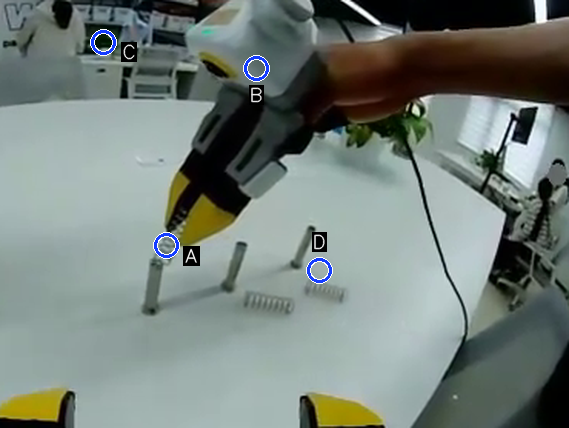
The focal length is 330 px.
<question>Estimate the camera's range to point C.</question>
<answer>approximately 286.5 centimetres</answer>
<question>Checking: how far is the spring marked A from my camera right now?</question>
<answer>approximately 24.8 centimetres</answer>
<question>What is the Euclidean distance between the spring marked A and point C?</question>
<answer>approximately 374.2 centimetres</answer>
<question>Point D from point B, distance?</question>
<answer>approximately 30.7 centimetres</answer>
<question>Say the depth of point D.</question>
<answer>approximately 43.6 centimetres</answer>
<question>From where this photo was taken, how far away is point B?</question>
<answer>approximately 18.1 centimetres</answer>
